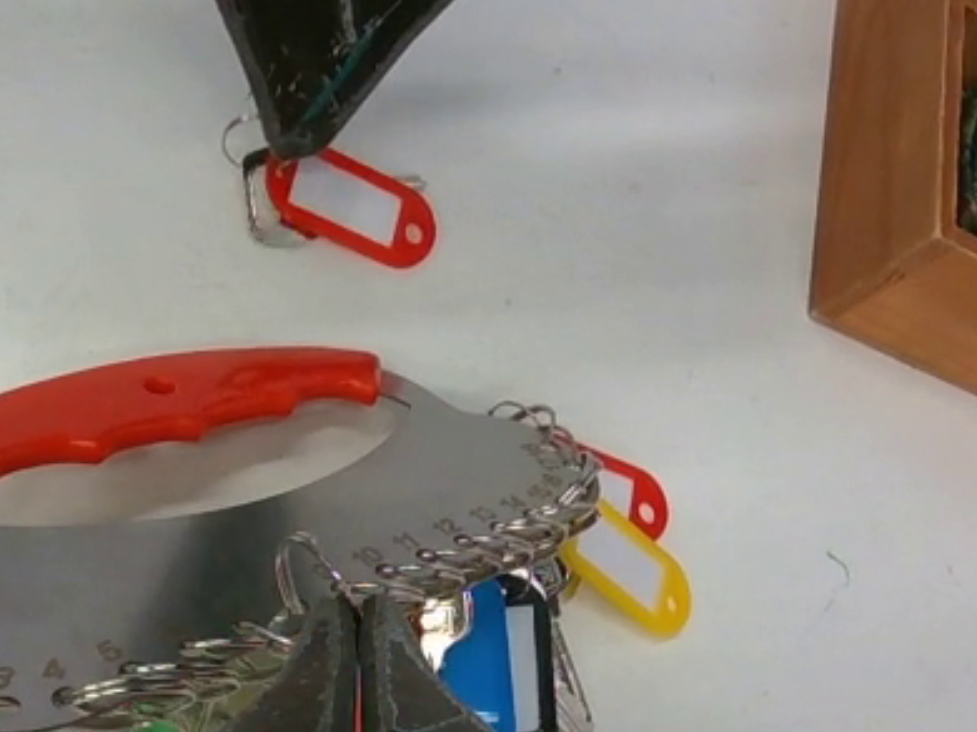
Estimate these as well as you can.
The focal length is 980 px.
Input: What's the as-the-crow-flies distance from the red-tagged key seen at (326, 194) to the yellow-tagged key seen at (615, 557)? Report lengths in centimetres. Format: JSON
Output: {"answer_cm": 11.9}
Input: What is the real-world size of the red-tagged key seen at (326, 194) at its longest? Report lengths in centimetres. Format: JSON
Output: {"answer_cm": 4.7}
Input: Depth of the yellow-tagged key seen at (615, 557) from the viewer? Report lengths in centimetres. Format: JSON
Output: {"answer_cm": 24.4}
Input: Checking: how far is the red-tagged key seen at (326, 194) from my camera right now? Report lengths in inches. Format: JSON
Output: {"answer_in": 10.0}
